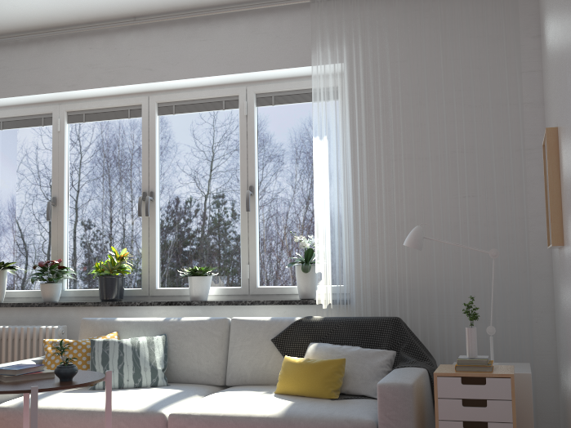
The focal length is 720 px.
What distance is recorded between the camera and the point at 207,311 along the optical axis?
480cm

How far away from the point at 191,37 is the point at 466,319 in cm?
262

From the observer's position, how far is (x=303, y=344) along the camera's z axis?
4174 millimetres

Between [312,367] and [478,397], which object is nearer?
[478,397]

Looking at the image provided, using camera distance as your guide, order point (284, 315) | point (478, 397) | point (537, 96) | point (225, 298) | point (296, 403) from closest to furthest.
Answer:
point (478, 397) < point (296, 403) < point (537, 96) < point (284, 315) < point (225, 298)

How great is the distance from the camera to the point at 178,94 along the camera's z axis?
523 cm

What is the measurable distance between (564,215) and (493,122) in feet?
4.64

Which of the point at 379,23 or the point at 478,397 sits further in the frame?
the point at 379,23

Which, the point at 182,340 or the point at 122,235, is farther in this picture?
the point at 122,235

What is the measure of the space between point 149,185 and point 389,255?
188cm

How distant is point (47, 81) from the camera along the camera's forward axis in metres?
5.32

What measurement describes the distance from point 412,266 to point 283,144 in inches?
51.2

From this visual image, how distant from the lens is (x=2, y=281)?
5.33m

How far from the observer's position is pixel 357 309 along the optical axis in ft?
14.5

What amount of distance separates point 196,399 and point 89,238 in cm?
191

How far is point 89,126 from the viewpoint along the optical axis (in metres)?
5.48

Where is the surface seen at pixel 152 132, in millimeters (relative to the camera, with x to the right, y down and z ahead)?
(-965, -590, 5271)

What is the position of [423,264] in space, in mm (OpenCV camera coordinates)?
(825, 300, 4310)

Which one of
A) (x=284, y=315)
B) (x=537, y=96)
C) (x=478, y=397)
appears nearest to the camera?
(x=478, y=397)

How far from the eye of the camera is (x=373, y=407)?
351cm

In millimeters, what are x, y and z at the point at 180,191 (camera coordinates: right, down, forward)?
(-749, -161, 5210)

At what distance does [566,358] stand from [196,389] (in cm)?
202

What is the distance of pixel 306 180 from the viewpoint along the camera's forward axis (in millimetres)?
4926
